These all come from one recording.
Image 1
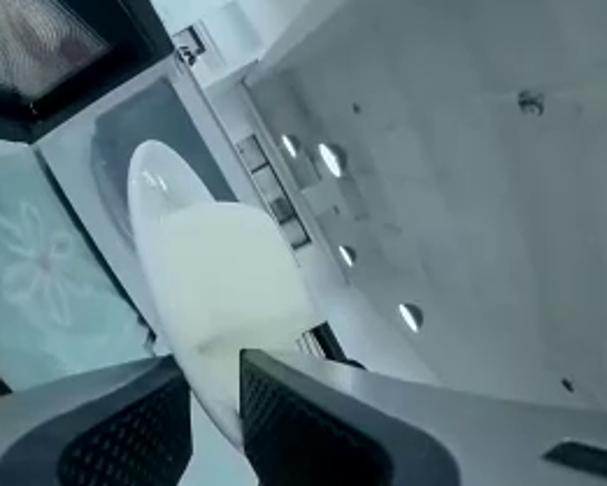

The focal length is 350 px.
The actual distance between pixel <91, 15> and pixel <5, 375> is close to 38.4 centimetres.
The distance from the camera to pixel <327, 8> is 227.9 centimetres.
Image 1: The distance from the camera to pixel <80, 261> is 39.7 centimetres.
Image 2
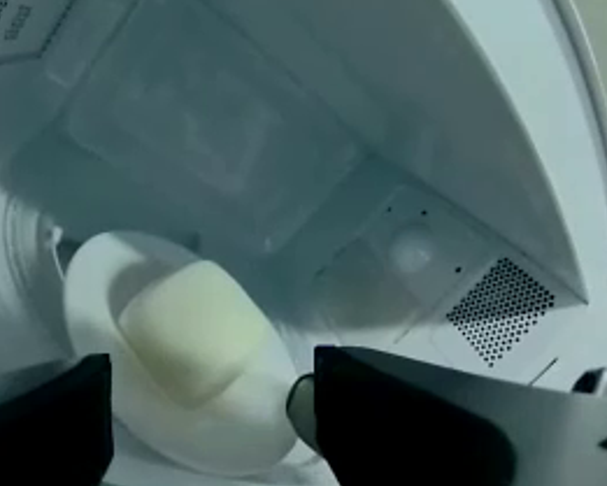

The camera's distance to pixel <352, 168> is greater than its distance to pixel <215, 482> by 24.3 centimetres.
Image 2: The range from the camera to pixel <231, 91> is 29.9 centimetres.
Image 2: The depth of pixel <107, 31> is 21.7 centimetres.
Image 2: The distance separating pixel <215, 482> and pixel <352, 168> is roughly 31.5 centimetres.
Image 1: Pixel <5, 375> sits 28.7 centimetres from the camera.
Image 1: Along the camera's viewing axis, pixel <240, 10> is 447.0 centimetres out.
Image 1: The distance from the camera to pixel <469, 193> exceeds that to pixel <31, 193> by 299.4 centimetres.
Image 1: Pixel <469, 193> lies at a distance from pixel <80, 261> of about 350.4 centimetres.
